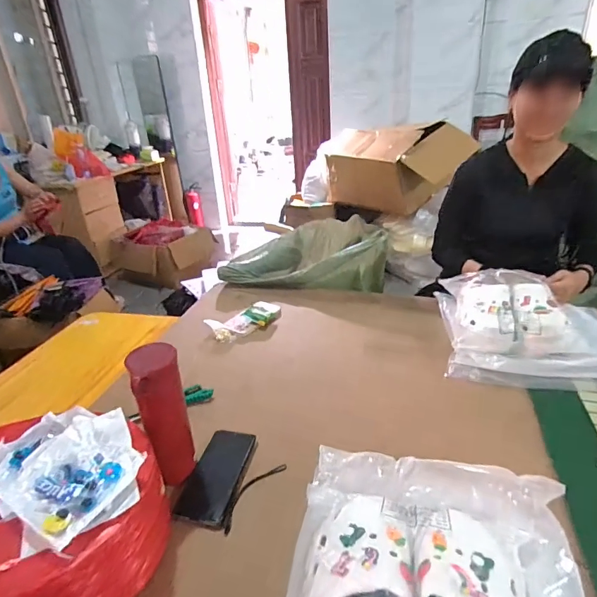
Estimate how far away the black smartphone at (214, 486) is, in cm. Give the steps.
Edge pixels: (233, 431), (194, 524)
Real size across the view ≈ 15.3 cm
Size in pixels = √((233 − 194)² + (524 − 431)²) = 101 px
Focal length ≈ 410 px
Distance from the camera = focal length × real size / size in pixels = 410 × 15.3 / 101 = 62.1 cm
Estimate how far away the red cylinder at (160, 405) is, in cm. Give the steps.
Edge pixels: (148, 343), (174, 486)
Real size across the view ≈ 20.7 cm
Size in pixels = √((174 − 148)² + (486 − 343)²) = 145 px
Distance from the camera = focal length × real size / size in pixels = 410 × 20.7 / 145 = 58.5 cm
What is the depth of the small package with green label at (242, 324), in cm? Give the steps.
Edge pixels: (212, 332), (281, 308)
Real size across the view ≈ 18.2 cm
Size in pixels = √((281 − 212)² + (332 − 308)²) = 73 px
Distance from the camera = focal length × real size / size in pixels = 410 × 18.2 / 73 = 102.2 cm
